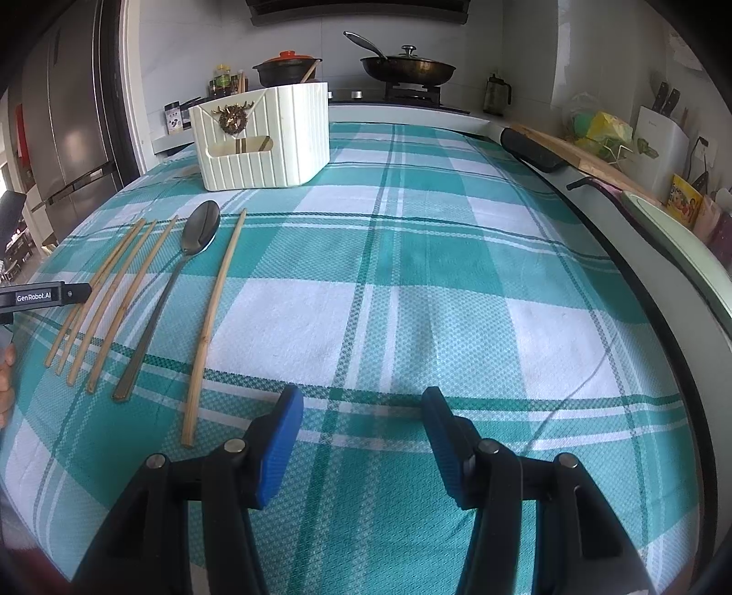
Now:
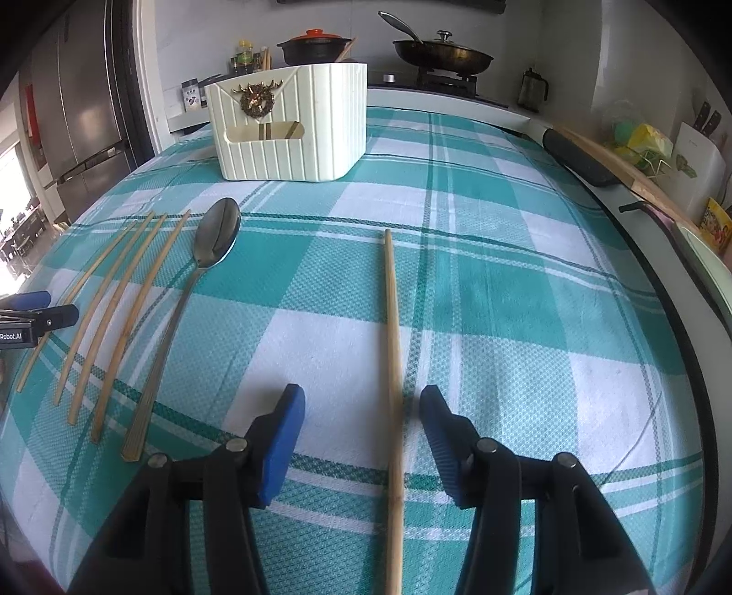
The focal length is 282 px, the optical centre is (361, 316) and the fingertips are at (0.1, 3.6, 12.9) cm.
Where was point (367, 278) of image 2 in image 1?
[321, 252]
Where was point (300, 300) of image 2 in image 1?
[267, 271]
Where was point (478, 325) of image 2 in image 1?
[415, 279]
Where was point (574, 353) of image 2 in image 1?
[512, 298]
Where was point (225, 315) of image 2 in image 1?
[207, 287]
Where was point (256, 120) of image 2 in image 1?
[233, 136]
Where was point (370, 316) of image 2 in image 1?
[322, 277]
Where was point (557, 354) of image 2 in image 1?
[493, 298]
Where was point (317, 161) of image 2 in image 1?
[284, 169]
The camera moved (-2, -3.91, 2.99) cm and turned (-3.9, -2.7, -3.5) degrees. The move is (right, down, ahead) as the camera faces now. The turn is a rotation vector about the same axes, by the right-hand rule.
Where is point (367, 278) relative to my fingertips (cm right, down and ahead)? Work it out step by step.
Same point in image 1: (321, 252)
Lens distortion: small
Without the rotation = (321, 252) rotated by (3.9, 2.7, 3.5) degrees = (338, 230)
Disparity in y = 230 - 278 = -48 px
Pixels from centre = 230 - 316 = -86 px
Depth = (focal length * move down - pixels from centre * move ahead) / disparity = (282 * (-3.91) - (-86) * 2.99) / (-48) = (-1102.62 - (-257.14)) / (-48) = -845.48 / (-48) = 17.6 cm
Right of the camera = (x - centre x) * depth / focal length = (367 - 361) * 17.6 / 282 = 0.4 cm
Down from the camera = (y - centre y) * depth / focal length = (278 - 316) * 17.6 / 282 = -2.4 cm
Offset = (right, down, depth) - fingertips = (0.4, -2.4, 17.6) - (0.1, 3.6, 12.9) = (0.3, -6.0, 4.7) cm
Between the fingers? no
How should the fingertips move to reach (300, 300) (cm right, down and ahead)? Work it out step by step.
Same point in image 1: (267, 271)
Lens distortion: small
Without the rotation = (267, 271) rotated by (3.9, 2.7, 3.5) degrees = (284, 247)
Disparity in y = 247 - 300 = -53 px
Pixels from centre = 247 - 316 = -69 px
Depth = (focal length * move down - pixels from centre * move ahead) / disparity = (282 * (-3.91) - (-69) * 2.99) / (-53) = (-1102.62 - (-206.31)) / (-53) = -896.31 / (-53) = 16.9 cm
Right of the camera = (x - centre x) * depth / focal length = (300 - 361) * 16.9 / 282 = -3.7 cm
Down from the camera = (y - centre y) * depth / focal length = (300 - 316) * 16.9 / 282 = -1.0 cm
Offset = (right, down, depth) - fingertips = (-3.7, -1.0, 16.9) - (0.1, 3.6, 12.9) = (-3.8, -4.6, 4.0) cm
Between the fingers? no
